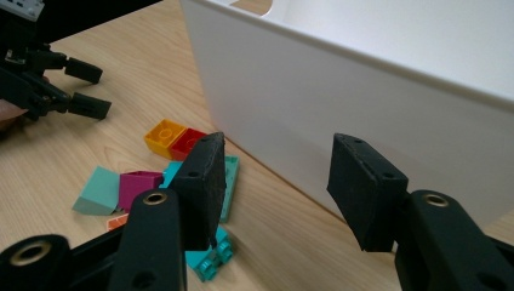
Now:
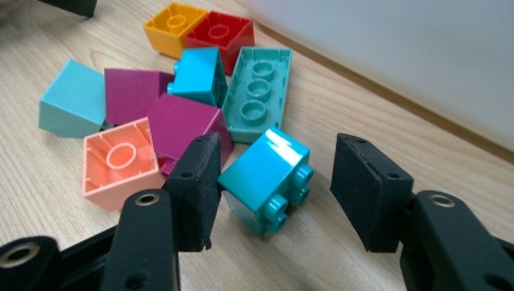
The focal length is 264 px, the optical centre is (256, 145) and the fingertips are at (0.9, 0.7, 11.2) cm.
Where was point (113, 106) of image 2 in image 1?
[123, 196]
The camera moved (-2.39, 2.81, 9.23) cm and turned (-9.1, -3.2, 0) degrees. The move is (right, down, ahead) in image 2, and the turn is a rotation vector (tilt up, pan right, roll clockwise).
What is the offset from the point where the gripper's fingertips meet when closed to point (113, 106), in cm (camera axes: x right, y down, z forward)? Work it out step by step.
Match in image 1: (123, 196)
Lens distortion: small
Without the rotation = (123, 196) rotated by (9.1, 3.2, 0) degrees = (143, 153)
Parallax in y = 153 − 106 = 47 px
Pixels from centre = 153 − 145 = 8 px
Depth = (focal length × move down − pixels from centre × move ahead) / parallax = (264 × 2.81 − 8 × 9.23) / 47 = (741.84 − 73.84) / 47 = 668 / 47 = 14.2 cm
Right of the camera = (x − centre x) × depth / focal length = (113 − 256) × 14.2 / 264 = -7.7 cm
Down from the camera = (y − centre y) × depth / focal length = (106 − 145) × 14.2 / 264 = -2.1 cm
From the fingertips = (right, down, depth) − fingertips = (-7.7, -2.1, 14.2) − (0.9, 0.7, 11.2) = (-8.6, -2.8, 3.0) cm
Between the fingers? no
